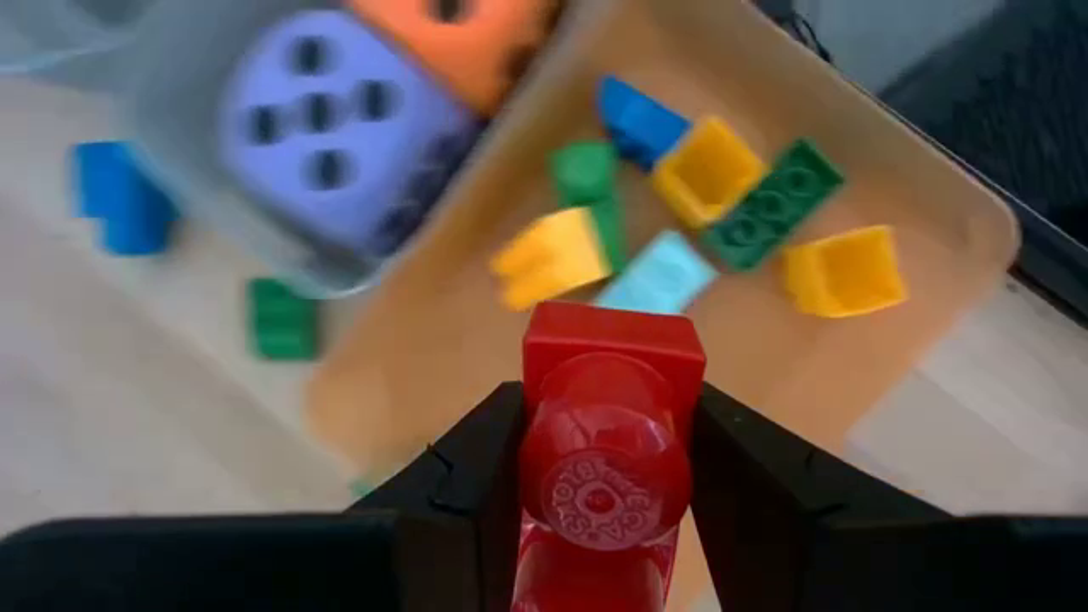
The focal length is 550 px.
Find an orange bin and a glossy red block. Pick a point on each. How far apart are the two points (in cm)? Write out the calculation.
Orange bin: pixel (901, 364), depth ~ 27.0 cm
Glossy red block: pixel (611, 446), depth ~ 7.5 cm
Difference in the image plane ~ 16.8 cm
Depth difference = 27.0 - 7.5 = 19.5 cm
Distance = sqrt(difference in the image plane**2 + depth difference**2) = sqrt(16.8**2 + 19.5**2) = 25.7 cm
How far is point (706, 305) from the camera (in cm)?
28.1
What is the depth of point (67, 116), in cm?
31.5
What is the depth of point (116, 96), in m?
0.306
